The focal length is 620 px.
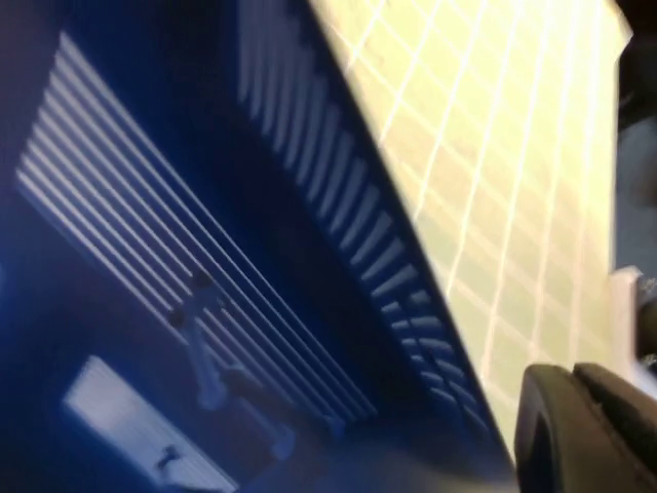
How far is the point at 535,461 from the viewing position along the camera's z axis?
101mm

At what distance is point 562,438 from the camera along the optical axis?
0.277 ft

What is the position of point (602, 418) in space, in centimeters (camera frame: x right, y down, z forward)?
(4.0, 2.3, 8.9)

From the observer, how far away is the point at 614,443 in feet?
0.272

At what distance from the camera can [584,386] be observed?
10.0 centimetres

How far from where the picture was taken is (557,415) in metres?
0.090

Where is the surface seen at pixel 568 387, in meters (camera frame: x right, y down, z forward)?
(0.039, 0.021, 0.099)

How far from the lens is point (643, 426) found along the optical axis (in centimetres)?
8.7

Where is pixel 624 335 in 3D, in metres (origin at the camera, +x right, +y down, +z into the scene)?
(0.208, 0.056, 0.434)

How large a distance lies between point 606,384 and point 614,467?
25 millimetres

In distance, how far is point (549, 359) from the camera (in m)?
0.375

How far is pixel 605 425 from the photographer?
0.287 ft

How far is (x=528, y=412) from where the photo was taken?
10.7cm
